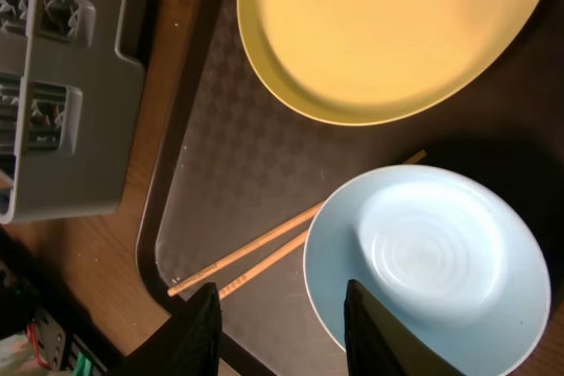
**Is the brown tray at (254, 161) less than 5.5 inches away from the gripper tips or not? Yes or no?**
no

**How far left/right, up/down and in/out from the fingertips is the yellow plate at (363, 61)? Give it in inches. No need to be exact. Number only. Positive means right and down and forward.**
[2, -2, 7]

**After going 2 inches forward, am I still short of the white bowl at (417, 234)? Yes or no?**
yes

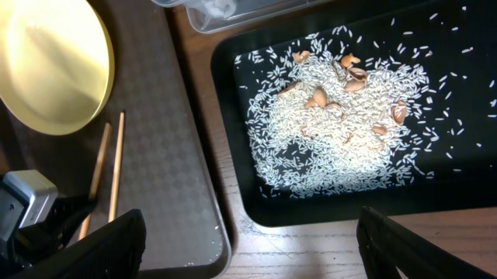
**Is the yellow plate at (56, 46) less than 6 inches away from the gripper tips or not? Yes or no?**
no

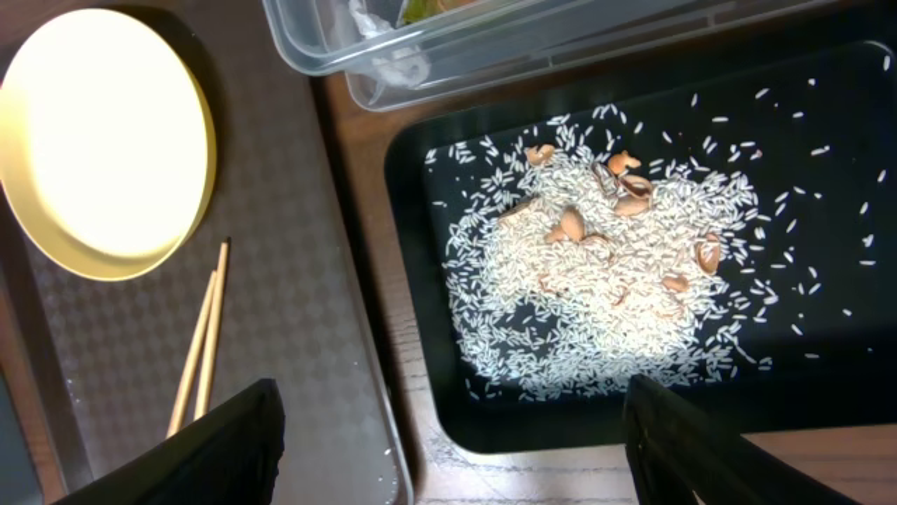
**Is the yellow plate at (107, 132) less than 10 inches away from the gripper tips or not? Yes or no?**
no

